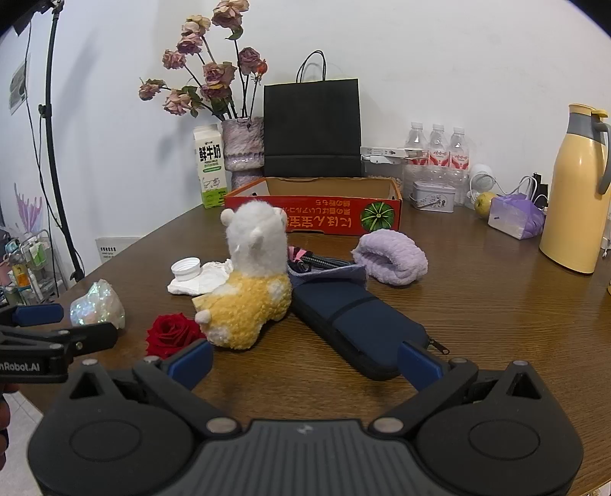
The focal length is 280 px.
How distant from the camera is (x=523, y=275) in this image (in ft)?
1.15

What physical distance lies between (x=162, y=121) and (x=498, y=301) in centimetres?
107.5

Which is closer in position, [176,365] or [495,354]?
[176,365]

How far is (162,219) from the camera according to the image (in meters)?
0.99

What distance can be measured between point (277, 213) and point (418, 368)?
187mm

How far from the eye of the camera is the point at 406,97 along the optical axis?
0.64 m

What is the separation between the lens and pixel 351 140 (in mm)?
631

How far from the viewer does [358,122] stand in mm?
604

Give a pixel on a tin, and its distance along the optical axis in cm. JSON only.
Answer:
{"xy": [434, 196], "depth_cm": 63.4}

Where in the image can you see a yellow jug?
[577,190]

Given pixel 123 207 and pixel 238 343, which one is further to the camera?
pixel 123 207

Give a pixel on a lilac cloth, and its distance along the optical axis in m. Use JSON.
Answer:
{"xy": [391, 257], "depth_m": 0.321}

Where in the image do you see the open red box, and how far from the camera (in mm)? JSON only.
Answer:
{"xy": [313, 219], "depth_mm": 496}

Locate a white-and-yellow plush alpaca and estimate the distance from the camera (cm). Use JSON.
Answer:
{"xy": [248, 297], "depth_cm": 23.8}

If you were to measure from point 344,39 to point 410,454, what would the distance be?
0.89 m

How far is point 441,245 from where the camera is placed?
1.494 ft

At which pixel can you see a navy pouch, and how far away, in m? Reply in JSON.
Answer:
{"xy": [359, 324], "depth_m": 0.233}

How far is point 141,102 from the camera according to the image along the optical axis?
77.6 cm

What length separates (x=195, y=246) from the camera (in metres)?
0.49

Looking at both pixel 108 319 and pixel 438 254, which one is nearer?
pixel 108 319

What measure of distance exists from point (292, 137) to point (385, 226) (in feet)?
1.22

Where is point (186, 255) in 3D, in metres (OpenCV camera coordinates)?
(-0.208, -0.034, 0.458)

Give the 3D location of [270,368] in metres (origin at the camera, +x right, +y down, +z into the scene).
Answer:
(-0.030, 0.079, 0.229)
